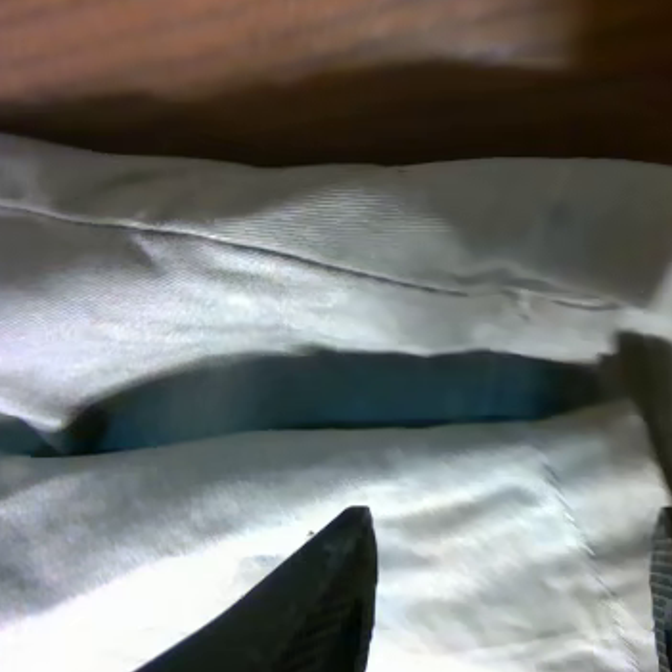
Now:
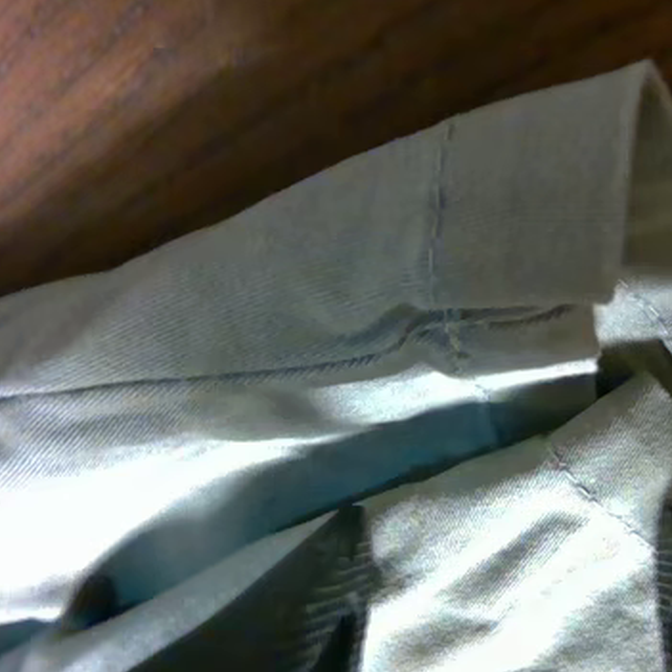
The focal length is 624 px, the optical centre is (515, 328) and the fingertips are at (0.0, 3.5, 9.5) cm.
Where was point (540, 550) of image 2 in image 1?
[494, 513]
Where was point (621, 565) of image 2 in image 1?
[552, 544]
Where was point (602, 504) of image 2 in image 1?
[559, 491]
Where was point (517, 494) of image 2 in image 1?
[495, 459]
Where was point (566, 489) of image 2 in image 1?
[536, 467]
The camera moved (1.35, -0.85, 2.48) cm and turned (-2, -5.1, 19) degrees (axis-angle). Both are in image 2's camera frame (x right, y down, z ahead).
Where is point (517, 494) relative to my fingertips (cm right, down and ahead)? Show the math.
In image 1: (495, 459)
Lens distortion: small
With the camera's turn undone = (495, 459) rotated by (2, 5.1, -19) degrees = (590, 428)
Parallax in x = 590 - 517 = 73 px
Pixels from centre = 590 - 515 = 75 px
Depth = (focal length · move right - pixels from centre · move ahead) / parallax = (624 · 1.35 - 75 · 2.48) / 73 = (842.4 - 186) / 73 = 656.4 / 73 = 9.0 cm
Right of the camera = (x - centre x) · depth / focal length = (517 - 515) · 9.0 / 624 = 0.0 cm
Down from the camera = (y - centre y) · depth / focal length = (494 - 328) · 9.0 / 624 = 2.4 cm
From the fingertips = (right, down, depth) - fingertips = (0.0, 2.4, 9.0) - (0.0, 3.5, 9.5) = (0.0, -1.1, -0.5) cm
Would the fingertips close on that exact spot? maybe
